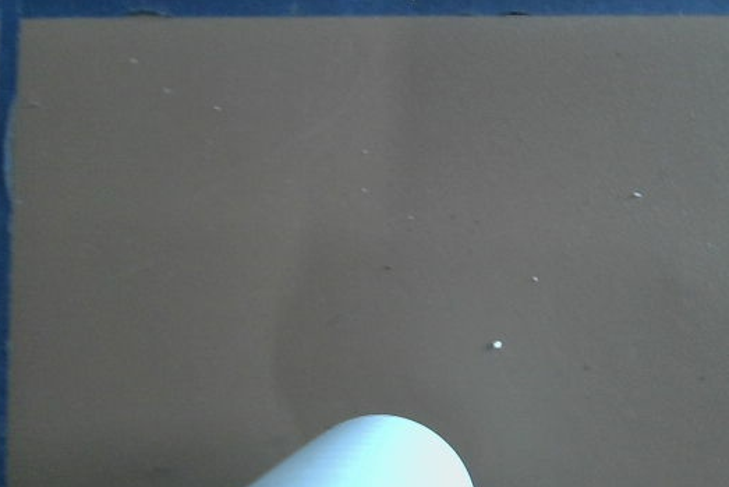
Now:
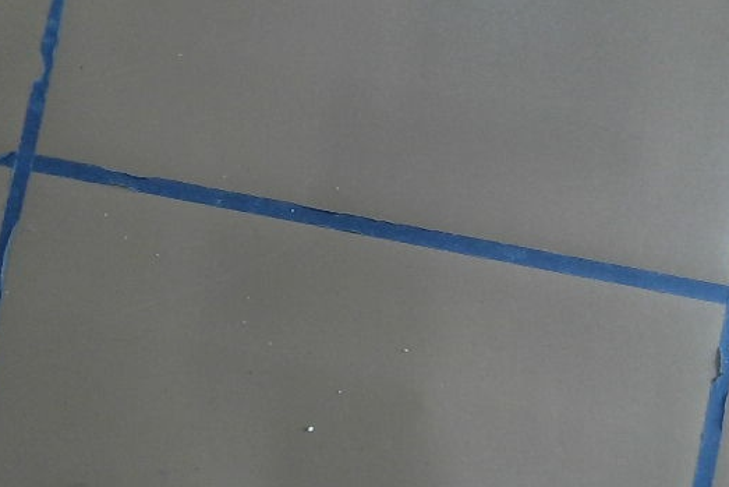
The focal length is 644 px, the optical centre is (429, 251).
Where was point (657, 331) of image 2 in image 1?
out of view
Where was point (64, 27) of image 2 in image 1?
out of view
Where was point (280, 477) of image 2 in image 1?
[458, 426]
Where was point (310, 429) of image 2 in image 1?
[496, 344]
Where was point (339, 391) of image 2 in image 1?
[531, 277]
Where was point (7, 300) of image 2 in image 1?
[19, 215]
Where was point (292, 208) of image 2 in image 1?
out of view
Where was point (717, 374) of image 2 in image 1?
out of view
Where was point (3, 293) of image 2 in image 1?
[12, 206]
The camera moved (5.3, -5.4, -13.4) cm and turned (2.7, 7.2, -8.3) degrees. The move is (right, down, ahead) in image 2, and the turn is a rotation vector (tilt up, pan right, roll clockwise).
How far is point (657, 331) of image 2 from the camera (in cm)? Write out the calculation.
In image 1: out of view, so can't triangulate
Estimated depth ≈ 34.5 cm
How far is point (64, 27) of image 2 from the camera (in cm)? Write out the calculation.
In image 1: out of view, so can't triangulate
Estimated depth ≈ 35.7 cm
